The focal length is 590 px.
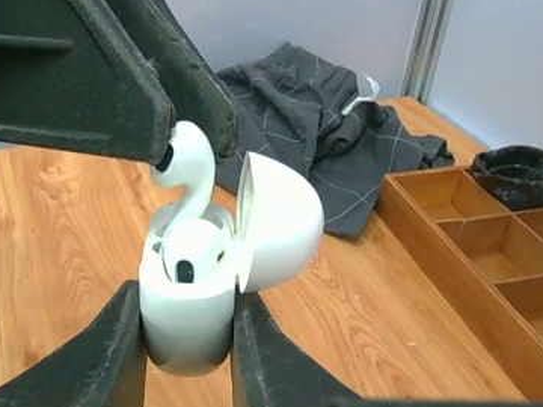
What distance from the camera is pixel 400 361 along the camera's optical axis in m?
0.471

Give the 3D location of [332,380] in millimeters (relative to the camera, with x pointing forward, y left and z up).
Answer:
(88, -9, -26)

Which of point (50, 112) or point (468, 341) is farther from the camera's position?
point (468, 341)

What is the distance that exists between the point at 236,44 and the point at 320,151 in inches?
8.36

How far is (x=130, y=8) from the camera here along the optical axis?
0.150 m

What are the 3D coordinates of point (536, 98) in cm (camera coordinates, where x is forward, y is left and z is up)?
(75.5, -32.4, 12.9)

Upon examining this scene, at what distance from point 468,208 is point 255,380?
1.887 ft

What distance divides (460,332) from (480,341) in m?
0.017

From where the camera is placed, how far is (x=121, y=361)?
96 mm

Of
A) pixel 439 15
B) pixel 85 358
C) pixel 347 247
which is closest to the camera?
pixel 85 358

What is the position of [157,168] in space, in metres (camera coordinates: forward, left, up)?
(0.124, 0.024, 0.008)

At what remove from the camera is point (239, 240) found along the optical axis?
127mm

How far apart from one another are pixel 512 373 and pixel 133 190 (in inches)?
15.92

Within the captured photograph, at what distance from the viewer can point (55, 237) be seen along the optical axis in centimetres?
55.6

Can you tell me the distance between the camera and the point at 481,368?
1.557ft

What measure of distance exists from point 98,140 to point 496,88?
77.2cm

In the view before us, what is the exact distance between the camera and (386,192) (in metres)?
0.614

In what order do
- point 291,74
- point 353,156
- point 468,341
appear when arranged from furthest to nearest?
point 291,74, point 353,156, point 468,341

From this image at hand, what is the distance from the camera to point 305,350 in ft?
1.544

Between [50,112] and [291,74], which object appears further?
[291,74]

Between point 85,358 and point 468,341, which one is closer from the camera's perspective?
point 85,358

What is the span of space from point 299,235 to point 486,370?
0.408m

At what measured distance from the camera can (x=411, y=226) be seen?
1.899 feet
